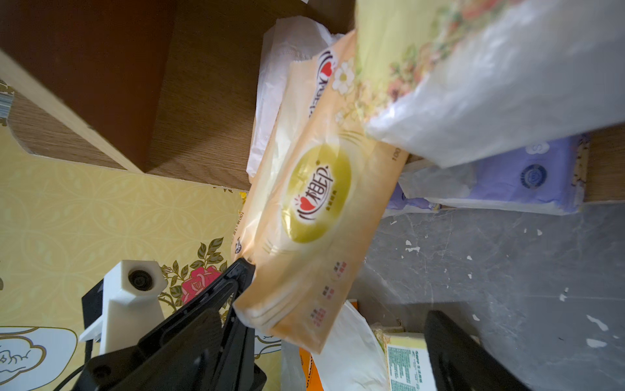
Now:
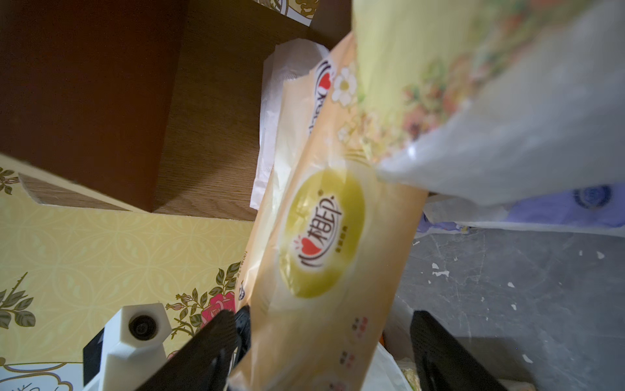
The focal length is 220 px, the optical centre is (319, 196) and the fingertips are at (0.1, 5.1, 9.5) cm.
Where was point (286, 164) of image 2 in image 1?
[287, 136]
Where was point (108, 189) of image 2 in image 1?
[115, 140]
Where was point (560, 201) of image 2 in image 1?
[510, 182]
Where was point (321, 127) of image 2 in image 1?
[322, 109]
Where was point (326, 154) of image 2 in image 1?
[324, 132]
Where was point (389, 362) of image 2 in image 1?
[362, 324]
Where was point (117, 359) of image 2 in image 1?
[118, 305]
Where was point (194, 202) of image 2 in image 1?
[187, 166]
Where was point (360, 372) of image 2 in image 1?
[337, 302]
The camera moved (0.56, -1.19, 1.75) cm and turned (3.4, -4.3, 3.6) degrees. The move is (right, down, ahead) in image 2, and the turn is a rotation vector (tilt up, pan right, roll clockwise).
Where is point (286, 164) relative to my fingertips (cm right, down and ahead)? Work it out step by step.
Same point in image 1: (287, 136)
Lens distortion: small, but non-square pixels can throw off triangulation
Depth by eye ≈ 11.6 cm
Right of the camera = (x - centre x) * depth / focal length = (286 - 319) * 11.6 / 220 = -1.7 cm
Down from the camera = (y - centre y) * depth / focal length = (164 - 196) * 11.6 / 220 = -1.7 cm
Offset = (right, down, depth) - fingertips = (-1.7, -1.7, 11.6) - (0.1, 5.1, 9.5) = (-1.8, -6.8, 2.1) cm
Between the fingers? no
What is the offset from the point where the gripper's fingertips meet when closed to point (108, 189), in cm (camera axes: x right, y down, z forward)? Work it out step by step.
Same point in image 1: (115, 140)
Lens distortion: small
Corrected for the turn = (115, 140) rotated by (-3.4, 4.3, -3.6) degrees = (143, 168)
Disparity in x = 143 - 108 = 35 px
Pixels from centre = 143 - 319 = -176 px
Depth = (focal length * move right - pixels from centre * move ahead) / disparity = (220 * 0.56 - (-176) * 1.75) / 35 = (123.2 - (-308)) / 35 = 431.2 / 35 = 12.3 cm
Right of the camera = (x - centre x) * depth / focal length = (108 - 319) * 12.3 / 220 = -11.8 cm
Down from the camera = (y - centre y) * depth / focal length = (189 - 196) * 12.3 / 220 = -0.4 cm
Offset = (right, down, depth) - fingertips = (-11.8, -0.4, 12.3) - (0.1, 5.1, 9.5) = (-11.9, -5.5, 2.8) cm
Between the fingers? no
